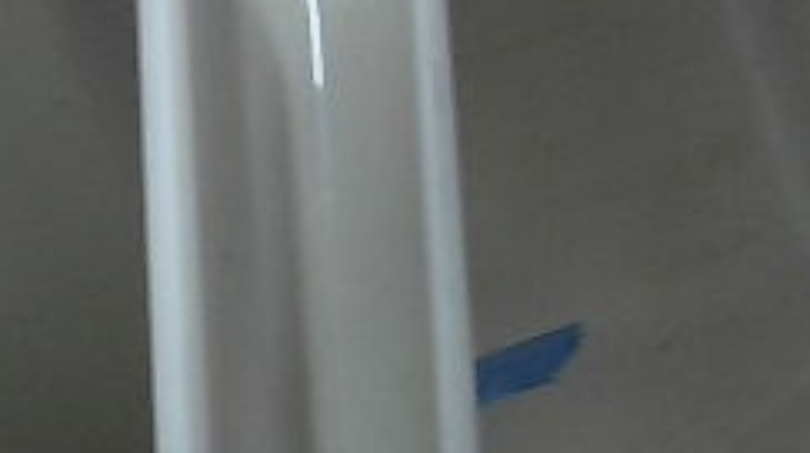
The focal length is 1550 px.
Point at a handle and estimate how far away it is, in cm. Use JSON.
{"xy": [308, 284], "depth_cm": 14.6}
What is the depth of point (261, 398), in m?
0.14
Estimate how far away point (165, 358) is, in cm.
14.3
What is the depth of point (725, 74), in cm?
31.0
